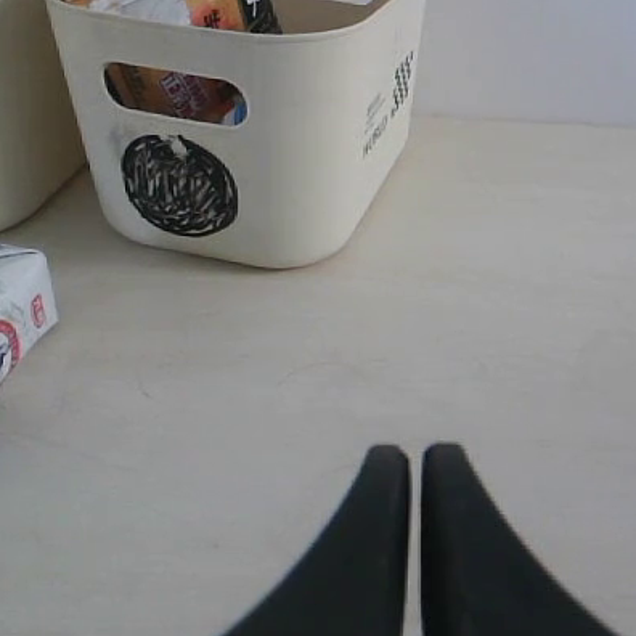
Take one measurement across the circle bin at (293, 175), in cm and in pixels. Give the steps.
Real span ≈ 21.6 cm
Opposite edges: (73, 101), (411, 101)
Span in pixels = 411 − 73 = 338 px
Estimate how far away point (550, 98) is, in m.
0.656
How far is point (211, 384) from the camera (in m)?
0.384
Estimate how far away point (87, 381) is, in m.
0.380
